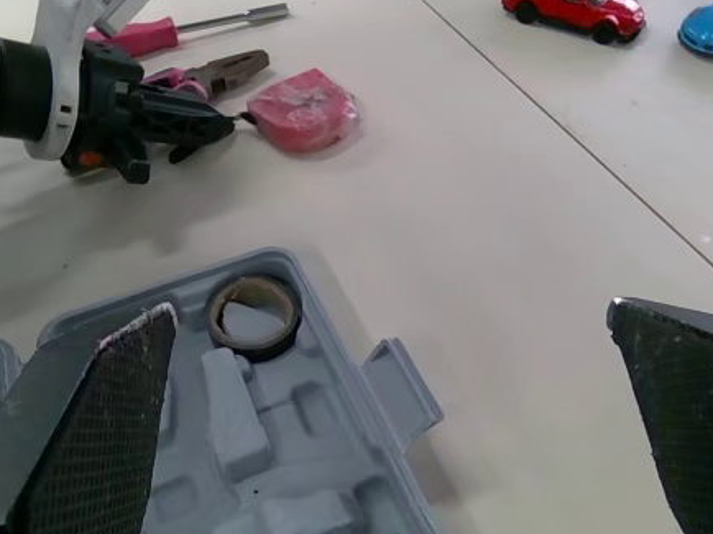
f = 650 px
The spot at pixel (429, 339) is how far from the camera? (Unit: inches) 11.4
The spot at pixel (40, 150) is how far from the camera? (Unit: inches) 13.1
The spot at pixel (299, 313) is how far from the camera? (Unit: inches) 11.4
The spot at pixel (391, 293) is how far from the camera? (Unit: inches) 12.2
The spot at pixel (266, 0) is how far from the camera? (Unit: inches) 20.5
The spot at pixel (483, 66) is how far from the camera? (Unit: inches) 17.5
